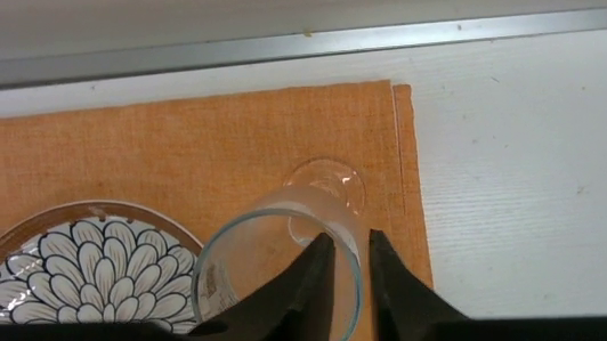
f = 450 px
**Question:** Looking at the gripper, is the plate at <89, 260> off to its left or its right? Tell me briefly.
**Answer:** To line up with the plate at <89, 260>, the gripper must shift left.

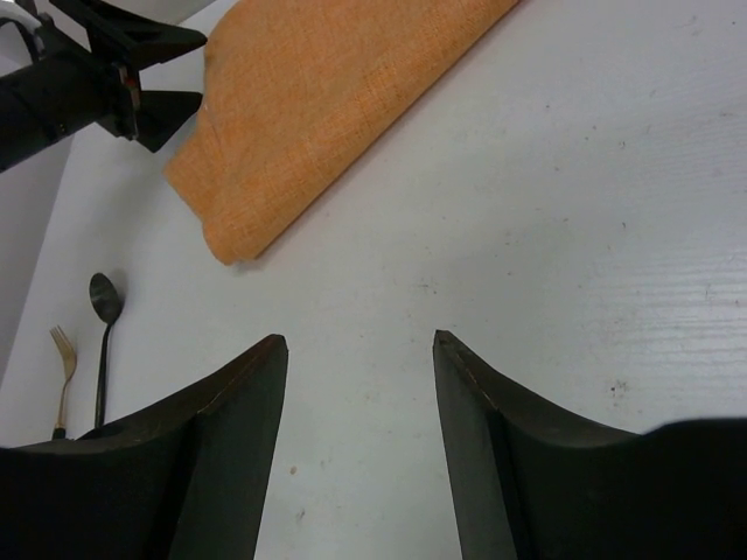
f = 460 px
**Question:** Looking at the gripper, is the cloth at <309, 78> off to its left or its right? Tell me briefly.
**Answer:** To line up with the cloth at <309, 78>, the gripper must shift left.

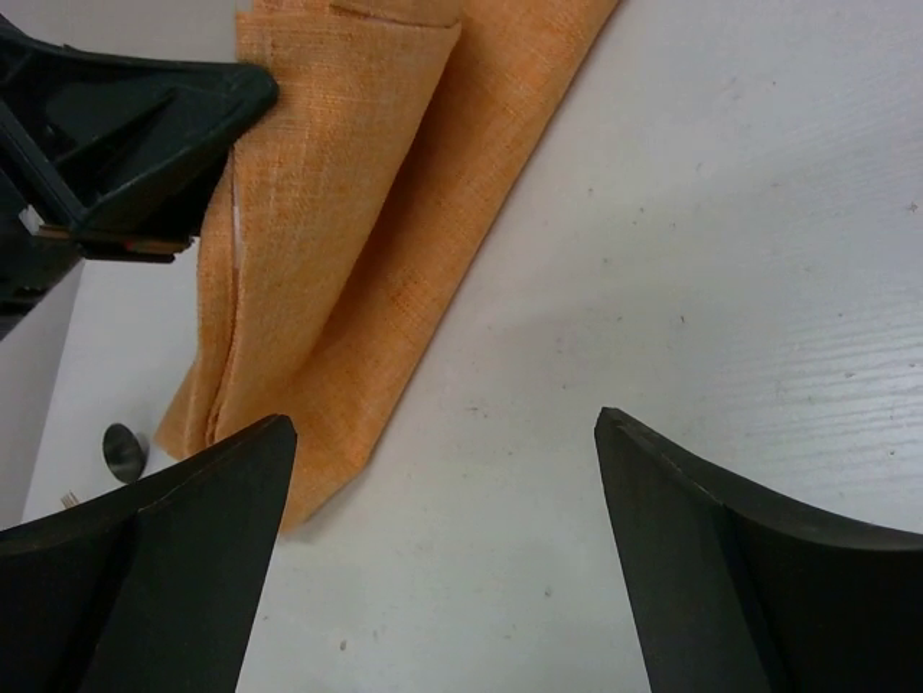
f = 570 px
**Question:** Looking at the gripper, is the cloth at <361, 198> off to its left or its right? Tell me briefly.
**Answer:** To line up with the cloth at <361, 198>, the gripper must shift left.

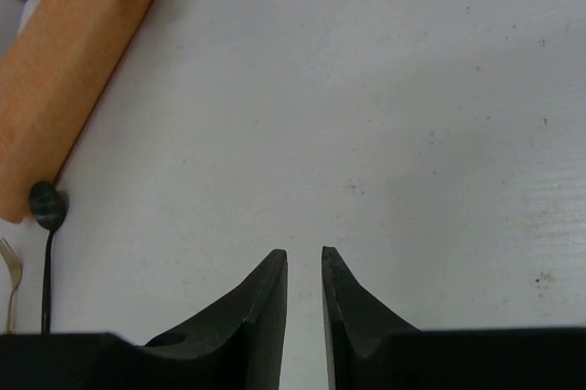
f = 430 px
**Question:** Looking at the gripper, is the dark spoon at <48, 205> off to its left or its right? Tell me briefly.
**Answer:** To line up with the dark spoon at <48, 205>, the gripper must shift left.

